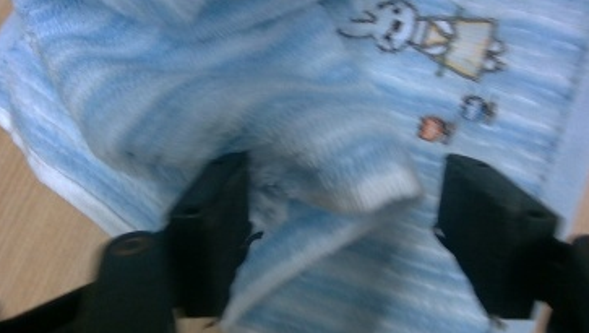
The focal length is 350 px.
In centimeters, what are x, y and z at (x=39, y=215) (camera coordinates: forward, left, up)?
(15.5, 10.9, -2.1)

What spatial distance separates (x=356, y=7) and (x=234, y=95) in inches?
2.74

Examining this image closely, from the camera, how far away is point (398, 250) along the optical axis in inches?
5.17

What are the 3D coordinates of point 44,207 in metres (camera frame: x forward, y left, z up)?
(0.155, 0.107, -0.017)

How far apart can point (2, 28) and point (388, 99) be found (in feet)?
0.558

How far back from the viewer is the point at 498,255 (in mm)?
69

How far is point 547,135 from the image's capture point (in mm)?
124

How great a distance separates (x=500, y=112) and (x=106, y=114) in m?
0.133

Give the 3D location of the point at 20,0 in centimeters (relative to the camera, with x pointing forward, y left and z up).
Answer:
(12.0, 9.0, 5.5)

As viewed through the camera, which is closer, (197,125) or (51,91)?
(197,125)

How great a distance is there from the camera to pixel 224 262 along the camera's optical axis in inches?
3.01

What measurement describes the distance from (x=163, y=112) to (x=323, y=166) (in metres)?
0.048

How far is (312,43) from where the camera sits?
0.368 feet

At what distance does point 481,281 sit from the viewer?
7.6cm

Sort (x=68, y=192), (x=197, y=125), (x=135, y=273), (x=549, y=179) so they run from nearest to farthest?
(x=135, y=273) < (x=197, y=125) < (x=549, y=179) < (x=68, y=192)

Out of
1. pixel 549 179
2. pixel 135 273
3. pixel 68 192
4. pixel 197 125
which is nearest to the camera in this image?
pixel 135 273

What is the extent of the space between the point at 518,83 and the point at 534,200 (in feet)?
0.249

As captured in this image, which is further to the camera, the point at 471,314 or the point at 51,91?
the point at 51,91

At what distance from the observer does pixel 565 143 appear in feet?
0.404

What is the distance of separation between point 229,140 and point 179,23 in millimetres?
39

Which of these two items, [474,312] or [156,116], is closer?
[156,116]

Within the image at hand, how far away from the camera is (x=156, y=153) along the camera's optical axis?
0.102m

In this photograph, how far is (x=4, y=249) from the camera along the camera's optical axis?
0.516ft
